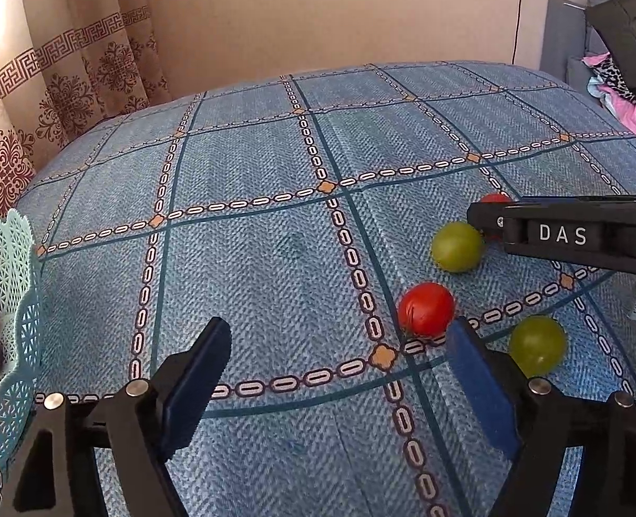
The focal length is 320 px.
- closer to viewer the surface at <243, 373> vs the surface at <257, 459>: The surface at <257, 459>
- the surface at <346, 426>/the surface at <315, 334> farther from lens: The surface at <315, 334>
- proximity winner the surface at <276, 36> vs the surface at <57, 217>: The surface at <57, 217>
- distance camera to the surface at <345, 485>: 110 mm
